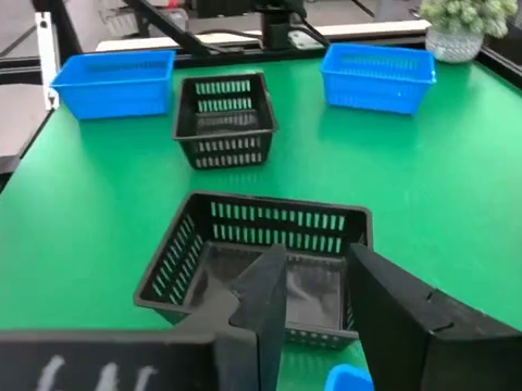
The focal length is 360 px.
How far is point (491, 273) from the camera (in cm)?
29.4
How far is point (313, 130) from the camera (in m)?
0.459
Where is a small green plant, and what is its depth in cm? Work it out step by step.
Location: (477, 16)
Edges: (425, 19), (507, 19)
Size in the image = 507 - 425 = 82 px
True size ≈ 12.2 cm
Depth = focal length · true size / size in the image = 360 · 12.2 / 82 = 53.6 cm
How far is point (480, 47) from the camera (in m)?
0.599
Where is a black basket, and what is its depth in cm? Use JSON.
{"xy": [226, 120], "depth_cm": 47.7}
